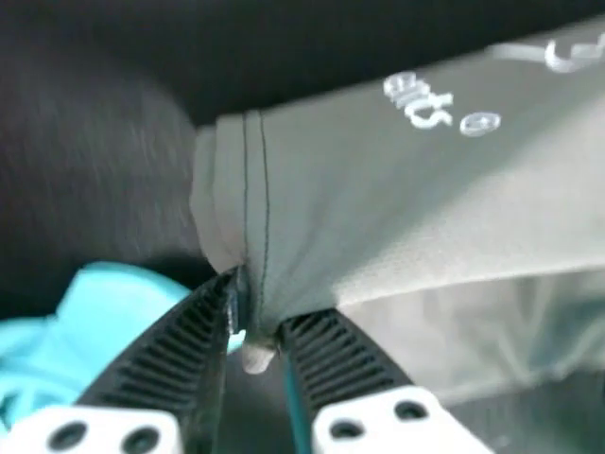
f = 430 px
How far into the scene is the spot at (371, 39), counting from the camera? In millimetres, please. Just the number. 176
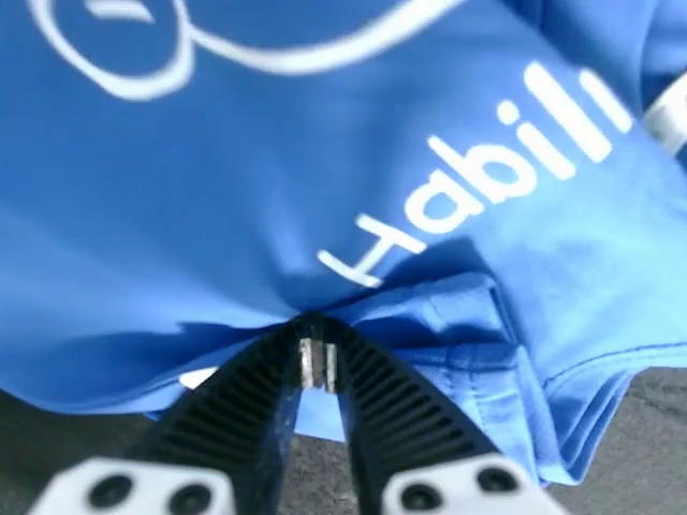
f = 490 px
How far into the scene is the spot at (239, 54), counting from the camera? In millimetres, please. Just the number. 106
